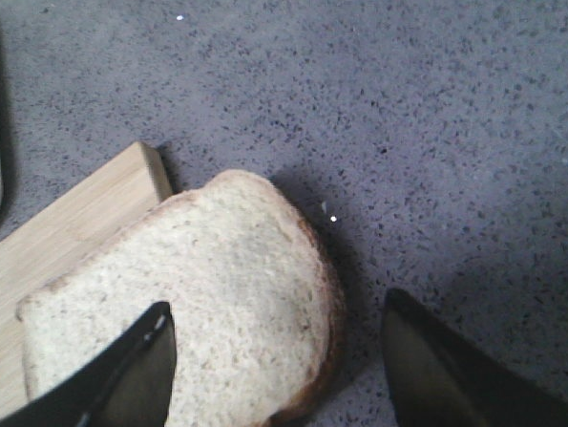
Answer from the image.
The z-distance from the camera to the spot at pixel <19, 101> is 35.6 cm.
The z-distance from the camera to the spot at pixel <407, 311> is 10.1 cm.
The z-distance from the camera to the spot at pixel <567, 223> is 16.6 cm.
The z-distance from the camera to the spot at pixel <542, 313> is 16.0 cm.
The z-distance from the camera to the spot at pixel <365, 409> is 17.2 cm.
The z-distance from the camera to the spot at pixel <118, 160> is 25.4 cm.
